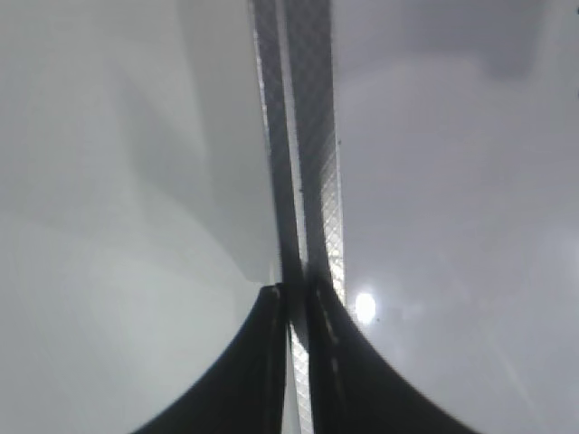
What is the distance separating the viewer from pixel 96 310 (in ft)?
0.456

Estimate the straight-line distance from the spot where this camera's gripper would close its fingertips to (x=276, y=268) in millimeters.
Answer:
23

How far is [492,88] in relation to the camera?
0.114 meters

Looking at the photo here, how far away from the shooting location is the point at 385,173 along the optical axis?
123mm

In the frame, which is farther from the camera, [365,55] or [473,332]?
[473,332]

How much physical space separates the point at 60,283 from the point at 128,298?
2.0cm

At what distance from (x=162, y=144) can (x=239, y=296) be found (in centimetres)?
5.3

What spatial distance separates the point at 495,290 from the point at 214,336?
91mm

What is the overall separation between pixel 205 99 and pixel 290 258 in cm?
4.6

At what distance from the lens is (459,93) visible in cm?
11.4

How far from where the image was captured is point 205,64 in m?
0.104

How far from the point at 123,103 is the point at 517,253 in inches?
4.71

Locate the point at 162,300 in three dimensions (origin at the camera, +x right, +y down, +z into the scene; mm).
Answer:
(-39, 30, 138)

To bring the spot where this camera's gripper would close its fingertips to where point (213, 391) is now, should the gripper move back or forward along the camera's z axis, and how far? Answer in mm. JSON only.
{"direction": "back", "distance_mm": 49}

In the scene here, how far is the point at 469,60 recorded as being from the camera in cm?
11.1

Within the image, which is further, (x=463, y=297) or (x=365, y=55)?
(x=463, y=297)

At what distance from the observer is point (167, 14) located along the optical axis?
10.3 cm

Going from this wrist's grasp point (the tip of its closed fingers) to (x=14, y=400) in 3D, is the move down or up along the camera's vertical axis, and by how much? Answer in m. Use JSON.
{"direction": "down", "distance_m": 0.033}

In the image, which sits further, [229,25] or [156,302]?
[156,302]

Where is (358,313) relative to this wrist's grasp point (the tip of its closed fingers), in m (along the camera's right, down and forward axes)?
(0.019, -0.001, 0.018)

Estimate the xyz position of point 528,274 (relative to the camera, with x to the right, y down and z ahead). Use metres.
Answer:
(0.074, 0.022, 0.139)

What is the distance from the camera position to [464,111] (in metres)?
0.116

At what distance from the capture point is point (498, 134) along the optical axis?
119 mm

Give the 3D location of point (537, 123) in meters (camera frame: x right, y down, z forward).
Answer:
(0.065, -0.021, 0.118)
